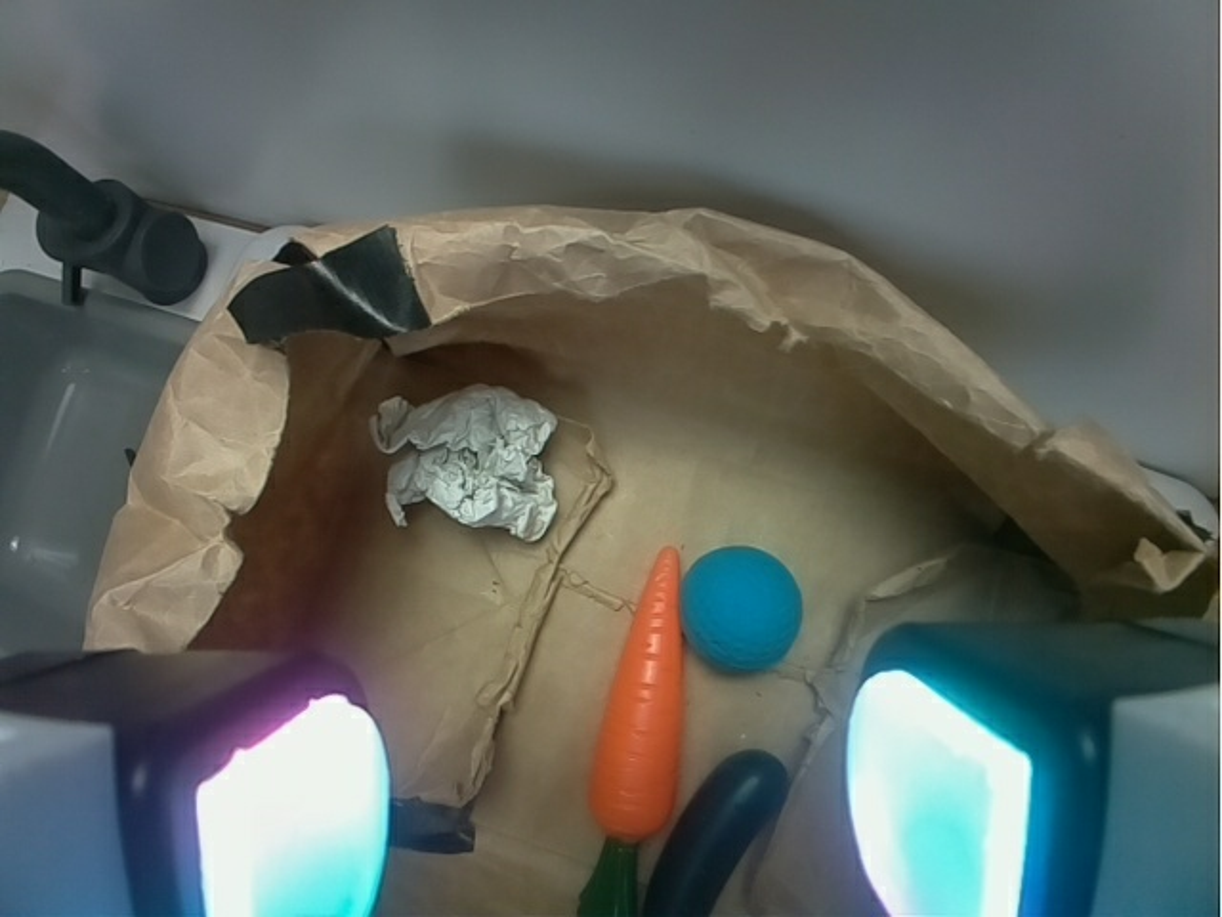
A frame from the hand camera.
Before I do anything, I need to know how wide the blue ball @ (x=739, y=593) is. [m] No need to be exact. 0.04
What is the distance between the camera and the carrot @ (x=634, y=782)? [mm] 203
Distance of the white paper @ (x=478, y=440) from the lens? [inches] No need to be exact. 8
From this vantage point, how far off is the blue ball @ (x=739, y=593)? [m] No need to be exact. 0.20
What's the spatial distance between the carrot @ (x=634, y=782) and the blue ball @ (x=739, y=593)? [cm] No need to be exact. 7
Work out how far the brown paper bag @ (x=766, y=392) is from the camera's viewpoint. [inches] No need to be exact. 9
